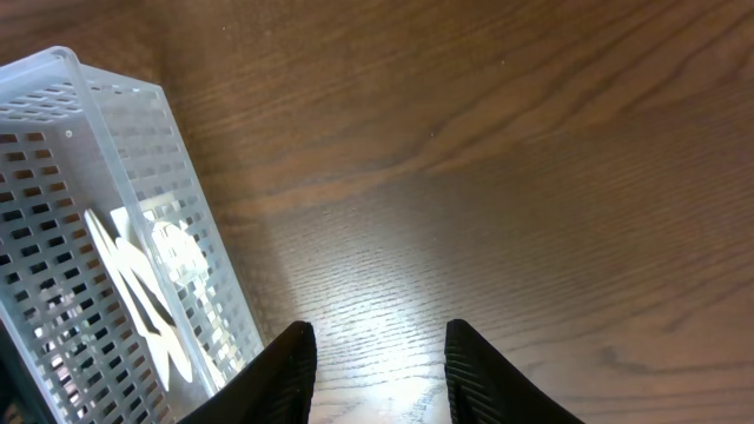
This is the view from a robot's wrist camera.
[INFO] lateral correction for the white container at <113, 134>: Left.
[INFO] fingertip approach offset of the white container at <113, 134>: 14 cm.
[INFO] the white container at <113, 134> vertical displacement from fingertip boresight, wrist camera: Up 2 cm.
